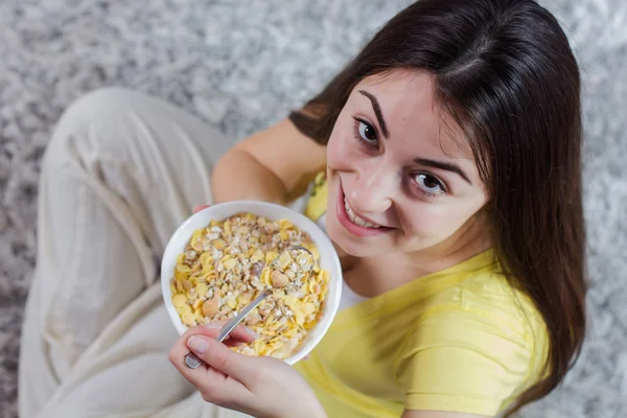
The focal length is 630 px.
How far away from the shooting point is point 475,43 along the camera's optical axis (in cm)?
55

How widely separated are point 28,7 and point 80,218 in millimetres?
670

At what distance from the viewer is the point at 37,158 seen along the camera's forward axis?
1.26 metres

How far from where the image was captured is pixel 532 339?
700 millimetres

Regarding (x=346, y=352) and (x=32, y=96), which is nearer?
(x=346, y=352)

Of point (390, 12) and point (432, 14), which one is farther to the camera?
point (390, 12)

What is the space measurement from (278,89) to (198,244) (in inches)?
27.6

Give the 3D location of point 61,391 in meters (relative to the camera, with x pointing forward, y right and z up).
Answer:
(0.83, -0.33, -0.24)

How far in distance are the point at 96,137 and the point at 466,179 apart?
607 millimetres

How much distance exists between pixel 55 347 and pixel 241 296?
45 centimetres

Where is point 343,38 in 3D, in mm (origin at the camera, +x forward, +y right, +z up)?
(1354, 64, 366)

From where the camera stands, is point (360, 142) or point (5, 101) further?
point (5, 101)

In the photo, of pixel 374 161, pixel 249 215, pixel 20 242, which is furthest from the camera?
pixel 20 242

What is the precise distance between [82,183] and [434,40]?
600 mm

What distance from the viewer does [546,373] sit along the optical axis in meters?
0.83

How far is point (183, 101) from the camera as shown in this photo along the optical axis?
4.26 feet

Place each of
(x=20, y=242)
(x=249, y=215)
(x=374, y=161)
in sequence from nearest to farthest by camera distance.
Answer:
(x=374, y=161) → (x=249, y=215) → (x=20, y=242)

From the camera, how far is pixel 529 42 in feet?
1.82

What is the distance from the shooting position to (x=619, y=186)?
4.03 ft

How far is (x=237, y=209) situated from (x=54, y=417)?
14.4 inches

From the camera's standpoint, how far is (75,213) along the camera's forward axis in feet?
3.08

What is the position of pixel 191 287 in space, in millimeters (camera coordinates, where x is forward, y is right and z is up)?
(646, -125, -81)

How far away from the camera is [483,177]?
0.57 metres
